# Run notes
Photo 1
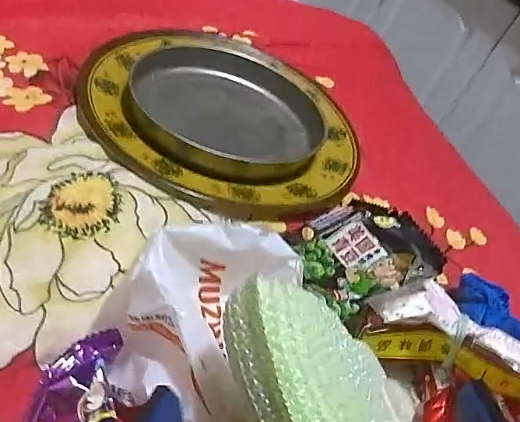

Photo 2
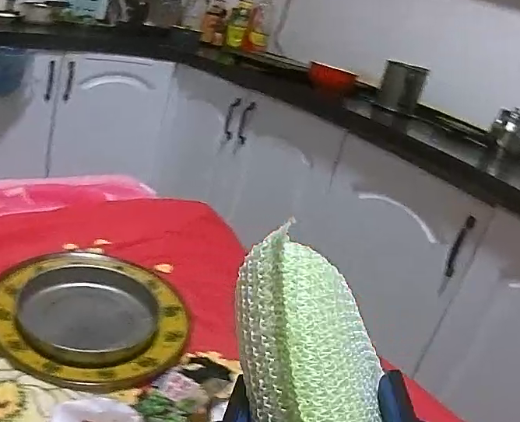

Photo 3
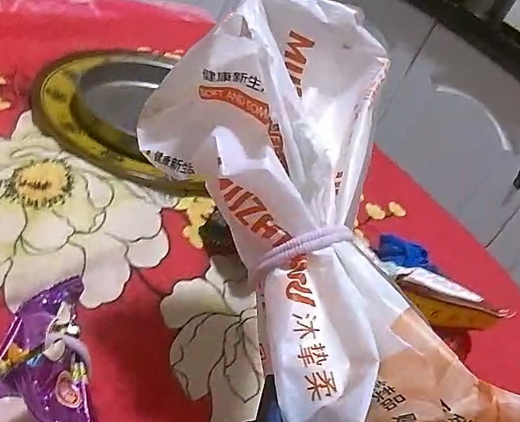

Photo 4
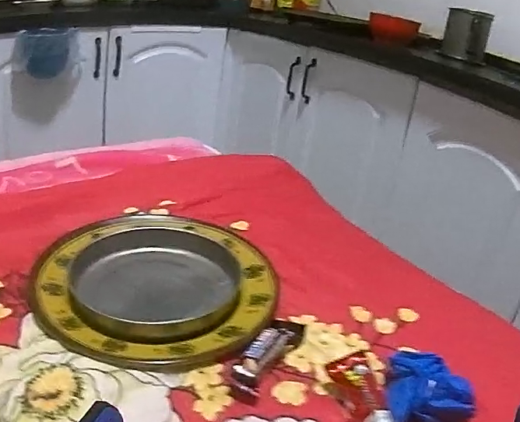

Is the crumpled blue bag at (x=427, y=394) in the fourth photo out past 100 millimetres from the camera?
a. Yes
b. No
a
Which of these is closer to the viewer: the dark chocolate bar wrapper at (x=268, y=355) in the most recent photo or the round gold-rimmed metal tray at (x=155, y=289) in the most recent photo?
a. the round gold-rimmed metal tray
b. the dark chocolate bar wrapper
b
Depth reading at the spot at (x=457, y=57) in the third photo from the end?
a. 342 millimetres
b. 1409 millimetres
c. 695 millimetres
b
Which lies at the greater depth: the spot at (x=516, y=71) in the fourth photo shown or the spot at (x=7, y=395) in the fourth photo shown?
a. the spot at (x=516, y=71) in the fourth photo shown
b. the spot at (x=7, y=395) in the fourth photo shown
a
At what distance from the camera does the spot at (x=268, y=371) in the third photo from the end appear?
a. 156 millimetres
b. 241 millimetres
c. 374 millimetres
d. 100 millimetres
d
